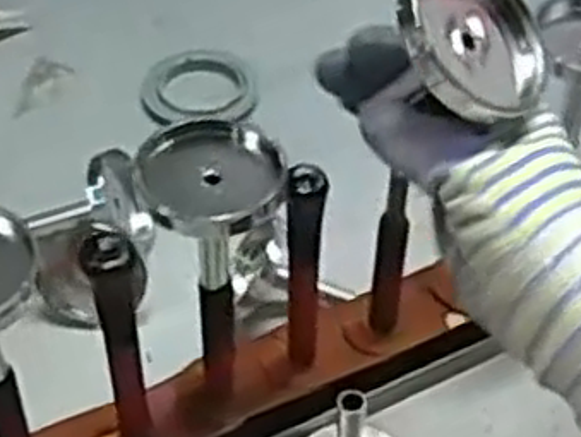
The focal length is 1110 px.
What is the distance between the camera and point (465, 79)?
391 mm

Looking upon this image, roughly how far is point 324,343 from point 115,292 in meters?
0.16

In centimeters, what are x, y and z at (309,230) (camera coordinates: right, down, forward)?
(0.9, 0.6, 53.4)

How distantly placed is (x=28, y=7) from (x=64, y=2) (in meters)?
0.03

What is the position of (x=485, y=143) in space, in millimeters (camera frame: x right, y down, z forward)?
(72, -28, 409)

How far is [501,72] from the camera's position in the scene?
1.349 feet

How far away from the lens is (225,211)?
1.530 feet

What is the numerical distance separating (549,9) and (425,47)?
0.619ft

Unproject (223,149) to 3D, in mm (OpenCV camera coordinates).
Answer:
(-29, -30, 491)

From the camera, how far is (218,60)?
0.80 meters

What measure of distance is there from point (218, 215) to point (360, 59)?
0.287 feet

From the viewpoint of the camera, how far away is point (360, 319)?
2.048 ft

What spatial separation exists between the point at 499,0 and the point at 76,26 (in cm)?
49.5

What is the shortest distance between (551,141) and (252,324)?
11.43 inches

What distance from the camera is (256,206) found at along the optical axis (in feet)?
1.53

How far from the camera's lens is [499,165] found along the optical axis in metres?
0.39

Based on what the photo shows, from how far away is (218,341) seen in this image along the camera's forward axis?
0.56 m

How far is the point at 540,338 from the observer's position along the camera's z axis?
39.6cm
